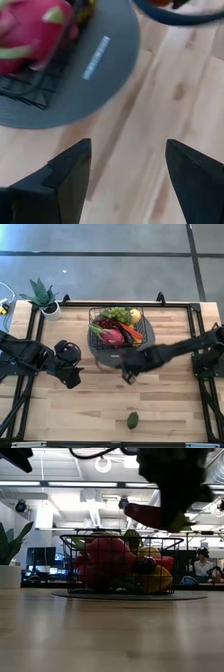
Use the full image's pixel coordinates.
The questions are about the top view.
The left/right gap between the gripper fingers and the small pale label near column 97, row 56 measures 4.1 centimeters left.
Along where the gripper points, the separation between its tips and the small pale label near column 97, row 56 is 28.3 centimeters.
